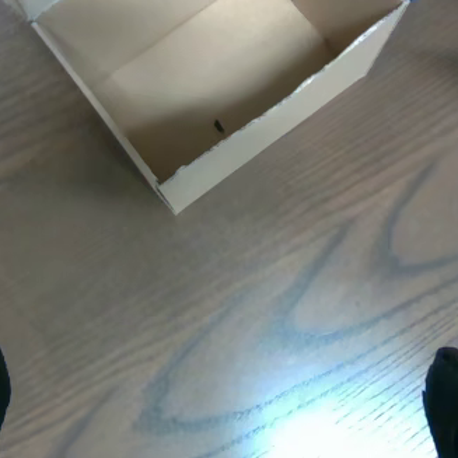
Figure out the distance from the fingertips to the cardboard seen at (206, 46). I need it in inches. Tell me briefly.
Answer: The cardboard is 13.1 in away.
